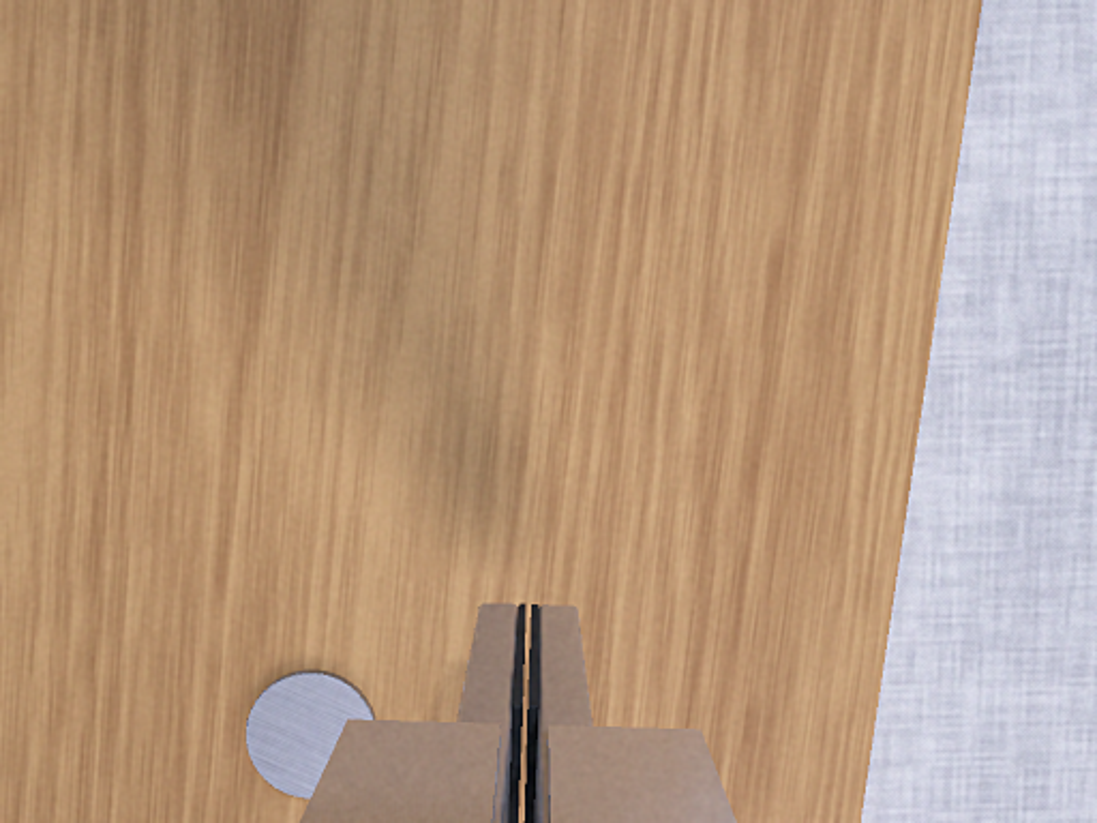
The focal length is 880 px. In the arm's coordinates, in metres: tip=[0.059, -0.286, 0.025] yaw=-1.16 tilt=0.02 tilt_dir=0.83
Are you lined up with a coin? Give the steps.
Coin: pixel (301, 727)
Where the gripper would land: (529, 609)
Error right in the image ≈ -0.042 m
Error up in the image ≈ -0.023 m
Image right, in the arm's axes = (cos(yaw), sin(yaw)) = (cos(-1.16), sin(-1.16)) = (0.399, -0.917)
Image up, in the arm's axes = (-sin(yaw), cos(yaw)) = (0.917, 0.399)
Move = error right * image right + error up * image up = -0.042 * (0.399, -0.917) + (-0.023) * (0.917, 0.399) = (-0.038, 0.029) m
Target = tip + move = (0.059, -0.286) + (-0.038, 0.029) = (0.021, -0.257) m
Distance to move = sqrt((-0.038)^2 + 0.029^2) = 0.048 m
Lined up (within 0.02 m)? 0.048 >= 0.02, so no
